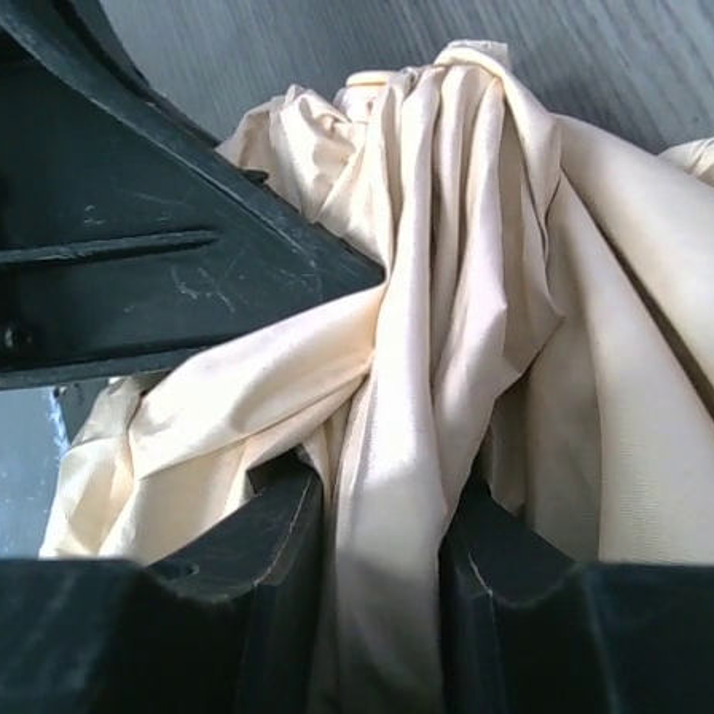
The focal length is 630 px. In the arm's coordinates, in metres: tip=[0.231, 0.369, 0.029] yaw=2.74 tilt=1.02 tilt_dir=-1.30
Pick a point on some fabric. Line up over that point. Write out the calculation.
Fabric: pixel (654, 341)
Where the gripper would land: (381, 457)
Offset right in the picture ~ 0.062 m
Offset up in the picture ~ 0.032 m
Picture right, in the arm's axes = (cos(yaw), sin(yaw)) = (cos(2.74), sin(2.74)) = (-0.920, 0.391)
Picture up, in the arm's axes = (-sin(yaw), cos(yaw)) = (-0.391, -0.920)
Move = offset right * picture right + offset up * picture up = 0.062 * (-0.920, 0.391) + 0.032 * (-0.391, -0.920) = (-0.070, -0.005) m
Goal = tip + move = (0.231, 0.369) + (-0.070, -0.005) = (0.161, 0.364) m
Distance to move = sqrt((-0.070)**2 + (-0.005)**2) = 0.070 m
Lined up before the move (within 0.02 m)? 0.070 >= 0.02, so no
